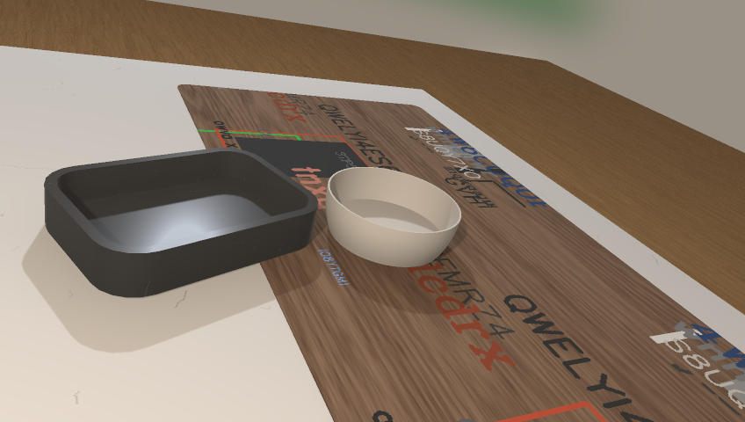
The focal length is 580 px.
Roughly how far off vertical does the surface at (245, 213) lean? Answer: about 90 deg
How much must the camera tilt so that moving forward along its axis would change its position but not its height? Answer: about 26 deg
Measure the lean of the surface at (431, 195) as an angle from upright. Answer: about 5 deg
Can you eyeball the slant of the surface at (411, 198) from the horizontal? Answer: about 77 deg
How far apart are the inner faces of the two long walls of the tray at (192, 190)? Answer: about 0.091 metres
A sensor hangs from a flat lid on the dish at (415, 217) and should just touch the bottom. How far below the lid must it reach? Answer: about 0.025 metres
